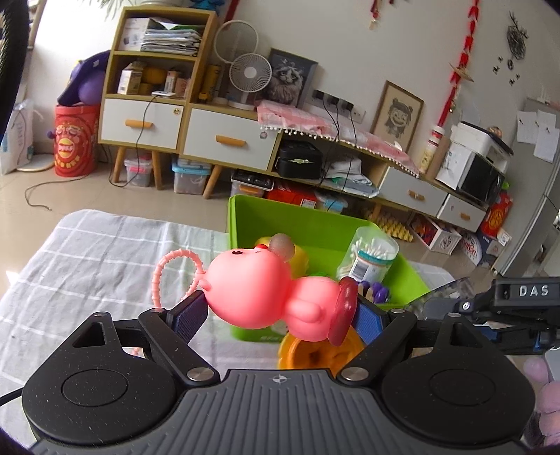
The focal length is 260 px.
[request] camera to the spot at (464, 84) distance pls
[reply] Around 44.2 inches.
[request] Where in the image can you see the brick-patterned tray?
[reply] I'd need a view that shows the brick-patterned tray, and this one doesn't.
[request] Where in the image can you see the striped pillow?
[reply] No striped pillow in view, so I can't say.
[request] Are the camera and the green bin near (315, 223) more than 7 inches apart? Yes or no?
[reply] Yes.
[request] I'd like the distance from the camera to the spot at (210, 196).
[reply] Around 45.5 inches.
